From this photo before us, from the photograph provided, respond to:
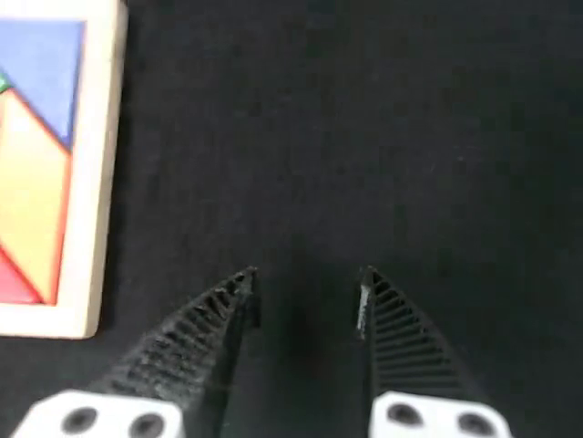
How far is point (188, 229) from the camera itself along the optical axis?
0.149m

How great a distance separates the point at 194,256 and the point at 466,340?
100 mm

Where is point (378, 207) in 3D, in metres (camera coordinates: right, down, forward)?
(0.033, -0.002, 0.150)

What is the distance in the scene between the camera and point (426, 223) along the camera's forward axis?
0.491ft

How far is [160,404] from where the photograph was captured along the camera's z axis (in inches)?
2.94

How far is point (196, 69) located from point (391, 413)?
5.20 inches

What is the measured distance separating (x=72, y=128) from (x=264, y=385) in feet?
0.367

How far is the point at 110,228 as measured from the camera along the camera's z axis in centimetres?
15.0

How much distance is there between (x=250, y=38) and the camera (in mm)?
156

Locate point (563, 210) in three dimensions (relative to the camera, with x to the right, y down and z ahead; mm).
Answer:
(100, -1, 149)

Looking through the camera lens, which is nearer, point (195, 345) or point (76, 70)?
point (195, 345)

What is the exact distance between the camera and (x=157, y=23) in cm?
15.7

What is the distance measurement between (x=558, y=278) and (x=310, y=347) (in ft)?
0.300

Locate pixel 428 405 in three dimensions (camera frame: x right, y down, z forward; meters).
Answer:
(0.025, 0.035, 0.074)

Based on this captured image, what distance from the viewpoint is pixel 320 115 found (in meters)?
0.154

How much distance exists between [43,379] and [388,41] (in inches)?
6.84

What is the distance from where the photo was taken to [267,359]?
145 millimetres

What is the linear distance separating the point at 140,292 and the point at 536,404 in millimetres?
144

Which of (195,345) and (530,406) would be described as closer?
(195,345)

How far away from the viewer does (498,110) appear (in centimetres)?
15.3
